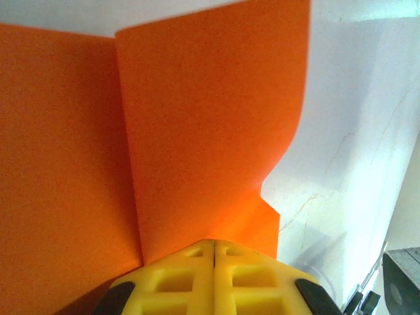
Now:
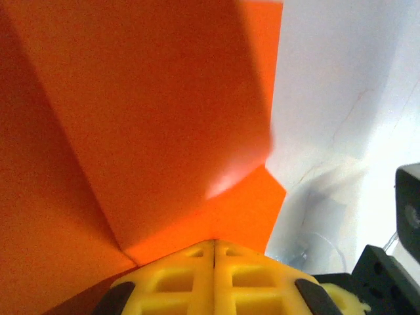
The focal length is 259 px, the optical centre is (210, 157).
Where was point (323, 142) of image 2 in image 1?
[316, 178]
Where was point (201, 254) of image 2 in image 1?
on the gripper
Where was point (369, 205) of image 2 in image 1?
[353, 238]
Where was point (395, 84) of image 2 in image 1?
[371, 127]
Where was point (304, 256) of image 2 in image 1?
hidden
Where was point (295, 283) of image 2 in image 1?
on the gripper
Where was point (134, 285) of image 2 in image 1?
on the gripper
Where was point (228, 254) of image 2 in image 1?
on the gripper
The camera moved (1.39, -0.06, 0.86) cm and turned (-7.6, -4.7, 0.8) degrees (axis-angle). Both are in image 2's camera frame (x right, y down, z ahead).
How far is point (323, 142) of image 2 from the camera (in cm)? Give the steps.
Same point in image 1: (316, 178)
Lens distortion: small
Without the rotation = (316, 178) rotated by (7.6, 4.7, -0.8) degrees = (342, 142)
Shift in x = 342 − 323 = 19 px
Pixels from centre = 342 − 210 = 132 px
Depth = (focal length × move right − pixels from centre × move ahead) ÷ shift = (259 × 1.39 − 132 × 0.86) ÷ 19 = (360.01 − 113.52) ÷ 19 = 246.49 ÷ 19 = 13.0 cm
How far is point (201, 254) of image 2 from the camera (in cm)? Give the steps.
Same point in image 1: it moves with the camera, so can't triangulate
Depth ≈ 8.1 cm
